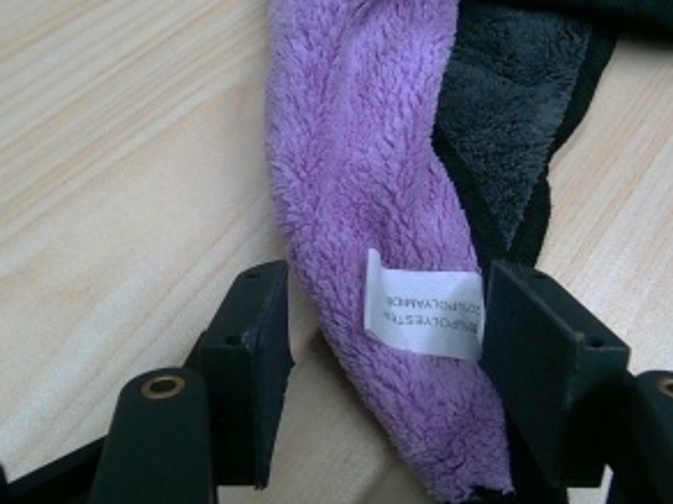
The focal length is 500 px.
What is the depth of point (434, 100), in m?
0.134
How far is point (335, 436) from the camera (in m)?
0.111
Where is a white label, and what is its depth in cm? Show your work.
Position in the image: (422, 304)
Opposite edges: (412, 353), (430, 272)
Apparent span = sqrt((430 - 412)**2 + (353 - 272)**2) = 83 px
True span ~ 1.7 cm
Depth = focal length * true span / apparent span = 500 * 1.7 / 83 = 10.2 cm
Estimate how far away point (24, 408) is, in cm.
10.9
